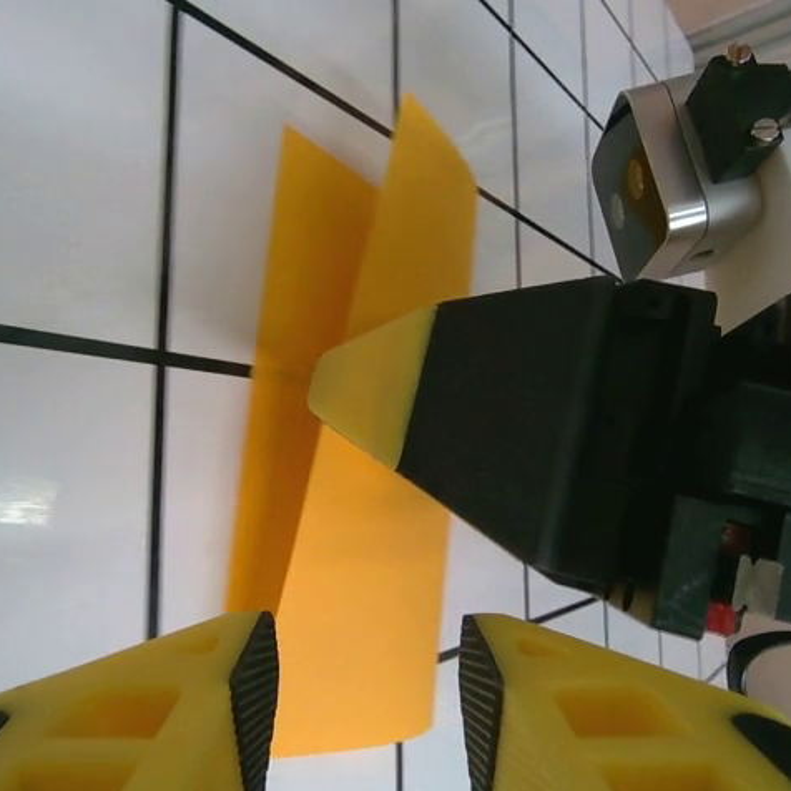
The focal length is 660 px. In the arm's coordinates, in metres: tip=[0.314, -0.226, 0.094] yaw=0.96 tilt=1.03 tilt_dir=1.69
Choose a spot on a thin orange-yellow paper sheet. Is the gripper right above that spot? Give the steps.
Thin orange-yellow paper sheet: at (359, 539)
Where the gripper would land: (72, 589)
Offset right in the image ≈ 0.097 m
Offset up in the image ≈ 0.007 m
Image right, in the arm's axes = (cos(yaw), sin(yaw)) = (cos(0.96), sin(0.96)) = (0.574, 0.819)
Image up, in the arm's axes = (-sin(yaw), cos(yaw)) = (-0.819, 0.574)
Move = offset right × image right + offset up × image up = 0.097 × (0.574, 0.819) + 0.007 × (-0.819, 0.574) = (0.050, 0.083) m
New position = tip + move = (0.314, -0.226) + (0.050, 0.083) = (0.364, -0.143) m
Length of the move = √(0.050² + 0.083²) = 0.097 m
Lined up (within 0.02 m)? 0.097 ≥ 0.02, so no
